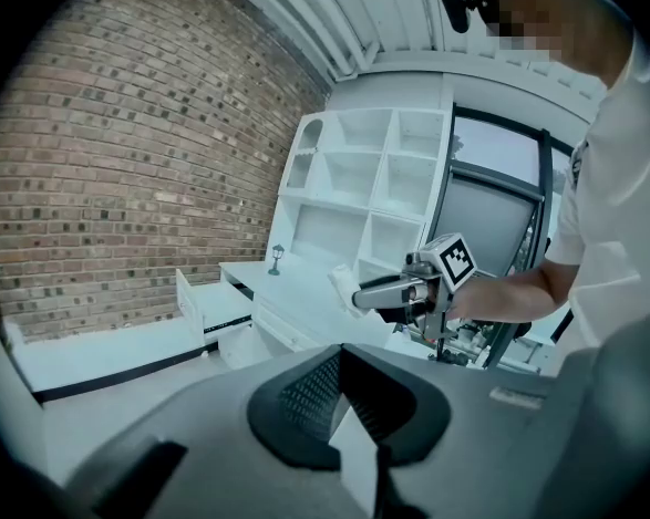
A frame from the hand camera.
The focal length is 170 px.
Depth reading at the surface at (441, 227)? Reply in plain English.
Its depth is about 115.7 cm.
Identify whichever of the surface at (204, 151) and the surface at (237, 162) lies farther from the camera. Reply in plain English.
The more distant is the surface at (237, 162).
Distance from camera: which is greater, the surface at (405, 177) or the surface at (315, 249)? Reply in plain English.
The surface at (315, 249), by depth.
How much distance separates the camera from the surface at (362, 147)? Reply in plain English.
I'd say 107.5 cm.
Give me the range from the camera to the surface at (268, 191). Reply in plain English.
Roughly 124.0 cm from the viewpoint.
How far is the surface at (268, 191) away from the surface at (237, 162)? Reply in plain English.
It's about 33.5 cm.
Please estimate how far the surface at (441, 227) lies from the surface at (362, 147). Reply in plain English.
I get 86.5 cm.
